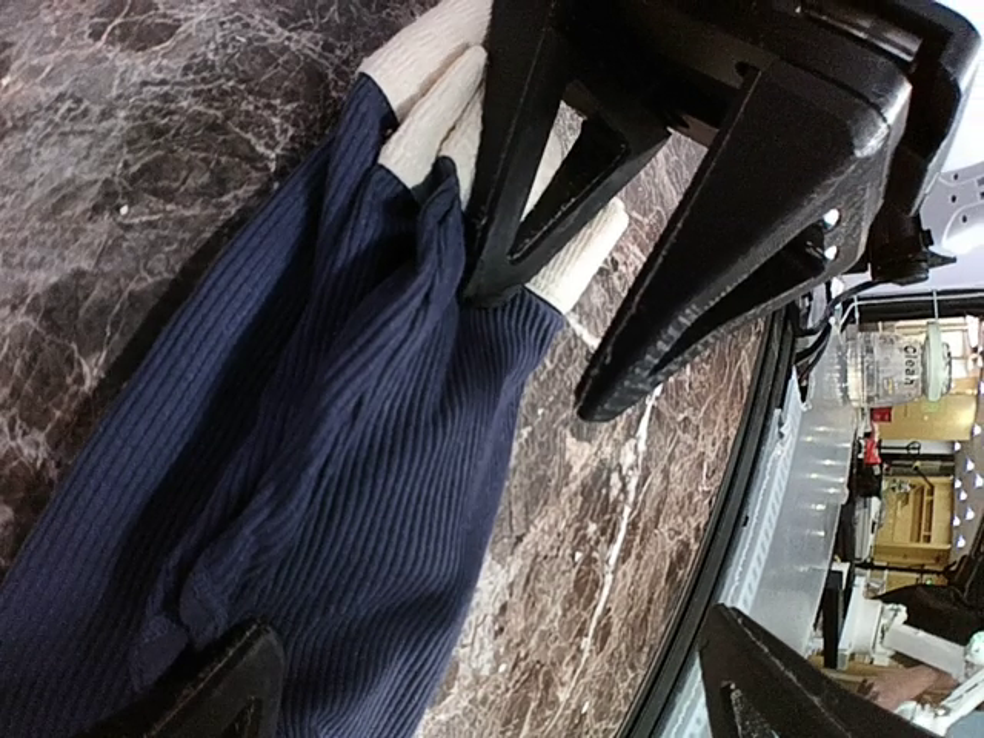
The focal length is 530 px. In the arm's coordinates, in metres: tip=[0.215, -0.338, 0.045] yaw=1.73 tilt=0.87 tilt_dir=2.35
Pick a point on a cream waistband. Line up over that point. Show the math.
Cream waistband: pixel (437, 62)
Where the gripper would land: (429, 622)
Error right in the image: about -0.006 m
Error up in the image: about 0.121 m
Image right, in the arm's axes = (cos(yaw), sin(yaw)) = (cos(1.73), sin(1.73)) = (-0.159, 0.987)
Image up, in the arm's axes = (-sin(yaw), cos(yaw)) = (-0.987, -0.159)
Move = error right * image right + error up * image up = -0.006 * (-0.159, 0.987) + 0.121 * (-0.987, -0.159) = (-0.118, -0.025) m
Target = tip + move = (0.215, -0.338) + (-0.118, -0.025) = (0.097, -0.363) m
Length of the move = sqrt((-0.118)^2 + (-0.025)^2) = 0.121 m
Lined up before moving (within 0.02 m)? 0.121 >= 0.02, so no
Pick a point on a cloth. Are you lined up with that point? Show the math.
Cloth: pixel (308, 462)
Where the gripper would land: (429, 622)
Error right in the image: about -0.029 m
Error up in the image: about 0.039 m
Image right, in the arm's axes = (cos(yaw), sin(yaw)) = (cos(1.73), sin(1.73)) = (-0.159, 0.987)
Image up, in the arm's axes = (-sin(yaw), cos(yaw)) = (-0.987, -0.159)
Move = error right * image right + error up * image up = -0.029 * (-0.159, 0.987) + 0.039 * (-0.987, -0.159) = (-0.034, -0.035) m
Target = tip + move = (0.215, -0.338) + (-0.034, -0.035) = (0.181, -0.373) m
Length of the move = sqrt((-0.034)^2 + (-0.035)^2) = 0.049 m
Lined up (within 0.02 m)? 0.049 >= 0.02, so no
